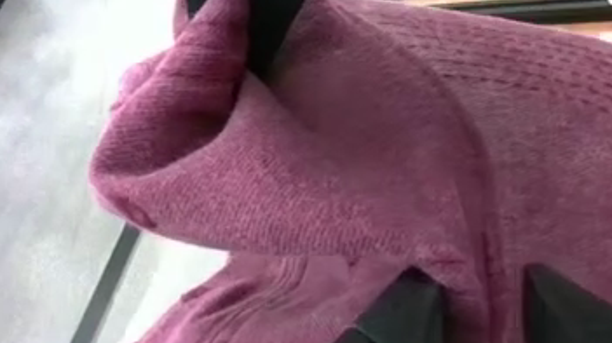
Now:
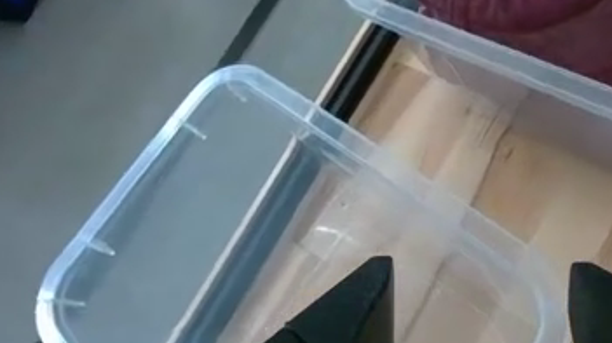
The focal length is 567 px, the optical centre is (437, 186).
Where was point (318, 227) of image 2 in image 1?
out of view
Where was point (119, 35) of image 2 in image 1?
out of view
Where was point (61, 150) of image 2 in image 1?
out of view
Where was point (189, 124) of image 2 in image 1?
out of view
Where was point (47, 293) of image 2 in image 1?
out of view
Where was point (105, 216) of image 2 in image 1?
out of view
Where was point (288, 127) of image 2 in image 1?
out of view
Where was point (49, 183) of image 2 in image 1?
out of view
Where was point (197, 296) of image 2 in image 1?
out of view
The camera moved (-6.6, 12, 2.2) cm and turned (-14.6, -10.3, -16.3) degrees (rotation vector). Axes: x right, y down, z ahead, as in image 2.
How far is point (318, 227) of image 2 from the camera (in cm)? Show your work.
In image 1: out of view, so can't triangulate
Depth by eye ≈ 45.1 cm
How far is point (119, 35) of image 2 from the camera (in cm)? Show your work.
In image 1: out of view, so can't triangulate
Depth by eye ≈ 199.1 cm
